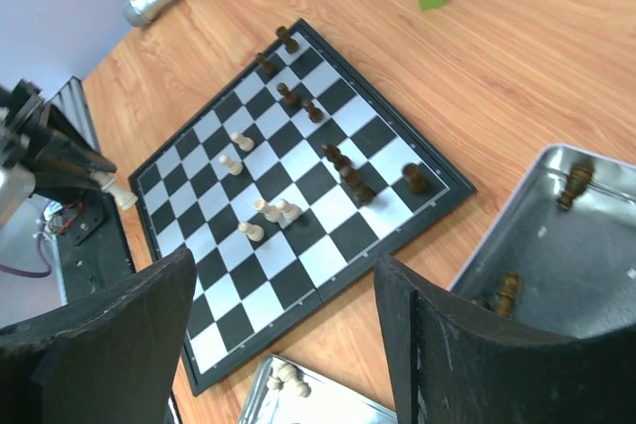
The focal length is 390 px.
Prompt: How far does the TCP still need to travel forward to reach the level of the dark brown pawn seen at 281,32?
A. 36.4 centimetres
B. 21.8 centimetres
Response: A

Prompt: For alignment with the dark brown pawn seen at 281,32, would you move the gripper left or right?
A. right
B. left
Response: B

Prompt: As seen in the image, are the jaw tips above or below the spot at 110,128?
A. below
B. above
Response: A

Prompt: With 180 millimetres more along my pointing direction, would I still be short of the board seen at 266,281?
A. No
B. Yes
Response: A

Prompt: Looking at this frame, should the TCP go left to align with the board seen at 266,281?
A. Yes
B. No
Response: A

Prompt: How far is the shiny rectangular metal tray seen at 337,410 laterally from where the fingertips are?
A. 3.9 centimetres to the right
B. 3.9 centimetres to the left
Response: A

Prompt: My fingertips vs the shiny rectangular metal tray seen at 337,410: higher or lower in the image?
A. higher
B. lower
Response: A

